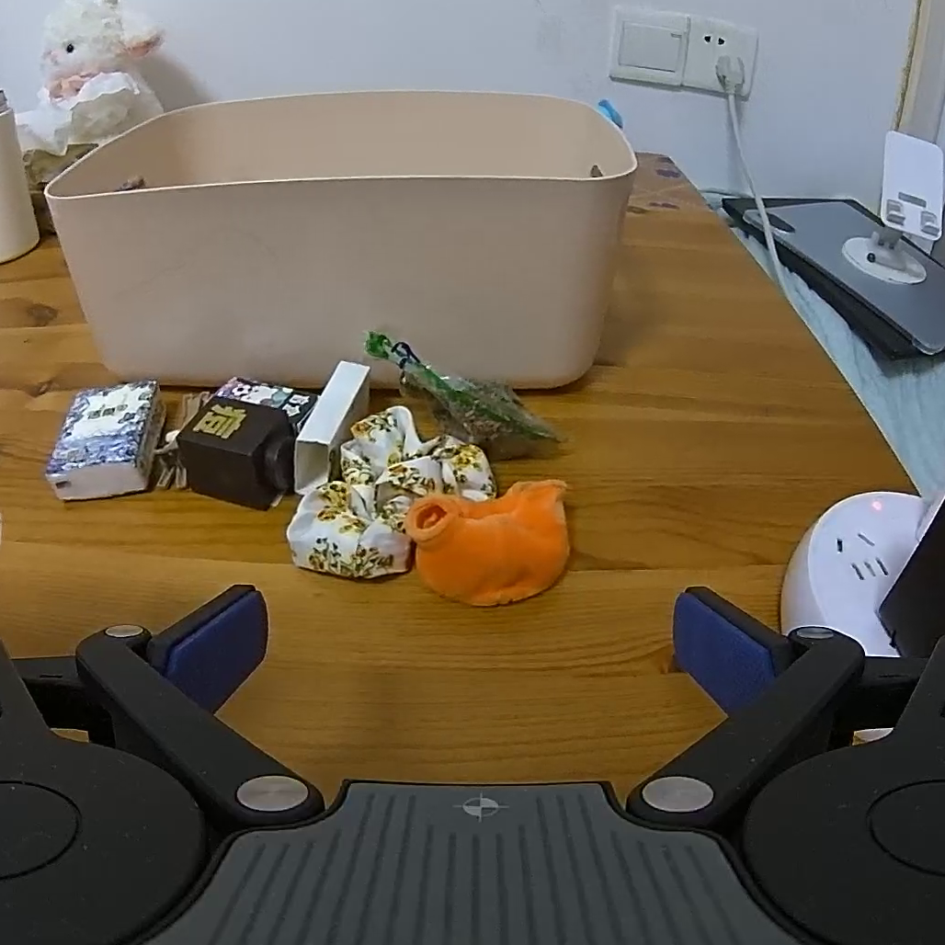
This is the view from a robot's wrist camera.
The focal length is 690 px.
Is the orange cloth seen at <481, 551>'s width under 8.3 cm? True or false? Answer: True.
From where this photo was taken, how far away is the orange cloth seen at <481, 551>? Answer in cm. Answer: Approximately 25 cm.
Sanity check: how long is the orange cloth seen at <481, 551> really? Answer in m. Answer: Looks like 0.06 m.
